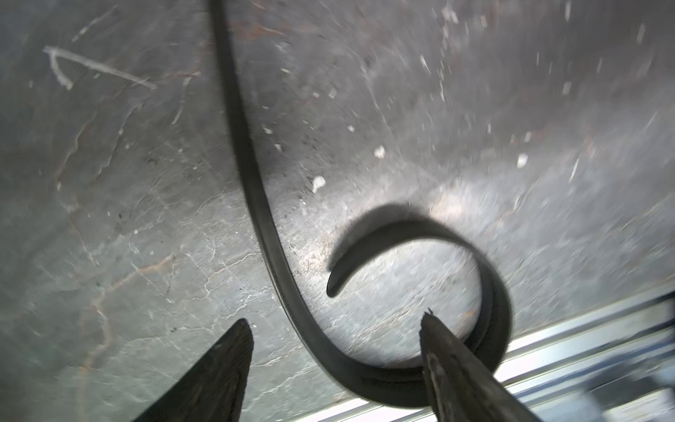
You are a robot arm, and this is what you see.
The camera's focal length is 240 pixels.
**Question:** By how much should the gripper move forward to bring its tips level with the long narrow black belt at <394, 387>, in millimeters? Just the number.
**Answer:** 53

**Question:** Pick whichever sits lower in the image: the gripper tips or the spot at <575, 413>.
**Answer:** the spot at <575, 413>

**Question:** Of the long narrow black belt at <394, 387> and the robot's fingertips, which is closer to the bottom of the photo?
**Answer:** the long narrow black belt at <394, 387>

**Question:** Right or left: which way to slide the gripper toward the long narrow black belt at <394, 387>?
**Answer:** right

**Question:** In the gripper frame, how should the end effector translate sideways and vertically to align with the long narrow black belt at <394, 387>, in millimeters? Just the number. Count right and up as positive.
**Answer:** (50, -137)

